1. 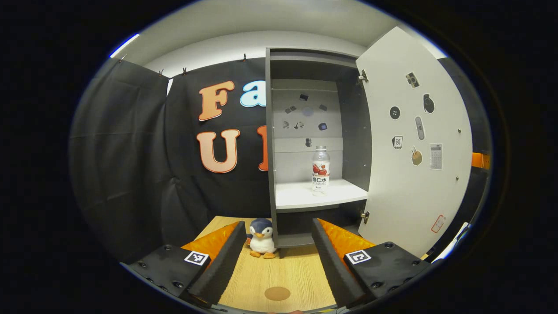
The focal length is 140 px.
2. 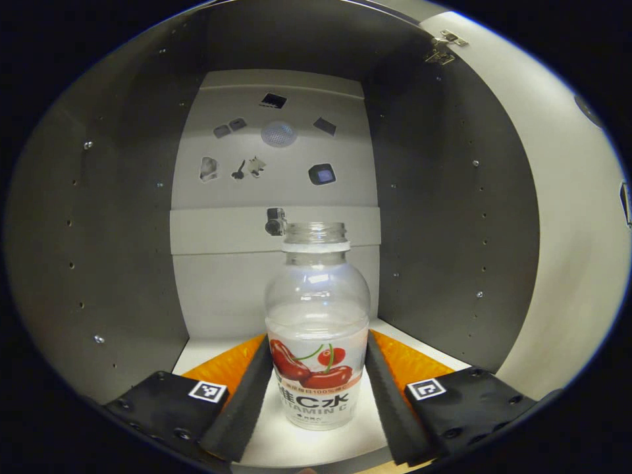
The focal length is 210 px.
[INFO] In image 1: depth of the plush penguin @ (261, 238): 51.1 centimeters.
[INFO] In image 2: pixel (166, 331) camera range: 20.6 centimeters.
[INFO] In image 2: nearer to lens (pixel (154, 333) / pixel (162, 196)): Pixel (154, 333).
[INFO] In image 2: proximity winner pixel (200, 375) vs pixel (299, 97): Pixel (200, 375).
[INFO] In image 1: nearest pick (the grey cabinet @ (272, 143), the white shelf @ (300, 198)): The grey cabinet.
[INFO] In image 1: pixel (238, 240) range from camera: 11.1 centimeters.
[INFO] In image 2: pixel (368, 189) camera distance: 38.6 centimeters.
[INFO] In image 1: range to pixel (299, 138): 71.8 centimeters.
